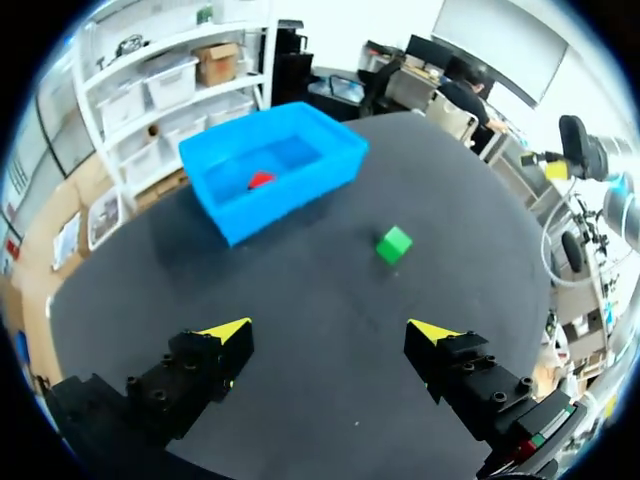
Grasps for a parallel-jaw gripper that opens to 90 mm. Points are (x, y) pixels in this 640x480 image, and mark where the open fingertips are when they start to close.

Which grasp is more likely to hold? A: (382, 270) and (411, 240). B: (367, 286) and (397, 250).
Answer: A

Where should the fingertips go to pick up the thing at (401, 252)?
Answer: [[376, 235], [405, 261]]

